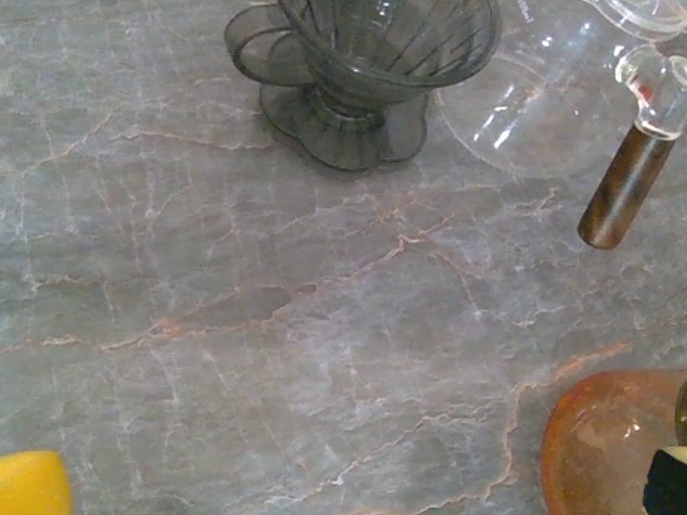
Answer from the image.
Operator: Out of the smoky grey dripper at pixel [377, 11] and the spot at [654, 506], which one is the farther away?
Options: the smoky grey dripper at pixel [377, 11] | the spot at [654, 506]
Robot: the smoky grey dripper at pixel [377, 11]
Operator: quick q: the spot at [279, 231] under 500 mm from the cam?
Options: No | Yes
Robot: Yes
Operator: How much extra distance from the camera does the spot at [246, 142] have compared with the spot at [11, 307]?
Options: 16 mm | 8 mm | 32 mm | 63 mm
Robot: 63 mm
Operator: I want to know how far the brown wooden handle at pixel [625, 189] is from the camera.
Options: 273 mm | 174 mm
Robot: 273 mm
